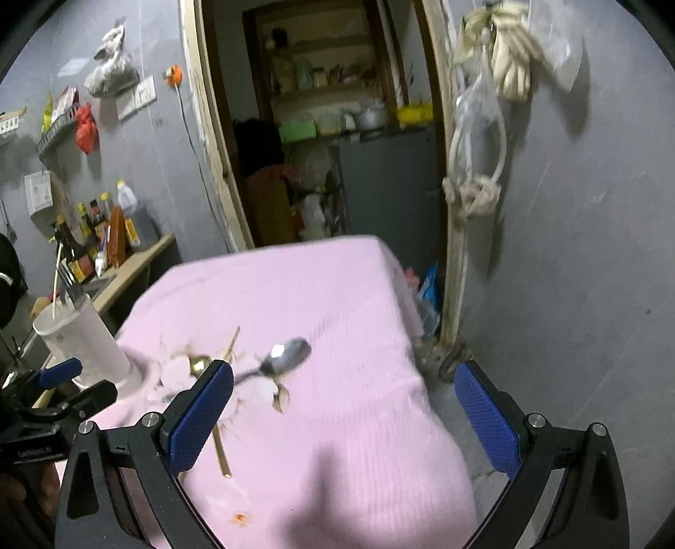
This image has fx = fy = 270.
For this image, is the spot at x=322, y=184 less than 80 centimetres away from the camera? No
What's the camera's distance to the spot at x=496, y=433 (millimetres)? 64 millimetres
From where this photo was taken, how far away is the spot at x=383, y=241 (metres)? 1.226 metres
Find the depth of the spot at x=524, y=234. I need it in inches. 23.3 inches
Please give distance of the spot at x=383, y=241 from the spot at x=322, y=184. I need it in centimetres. 91.1 centimetres
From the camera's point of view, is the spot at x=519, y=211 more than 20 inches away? Yes
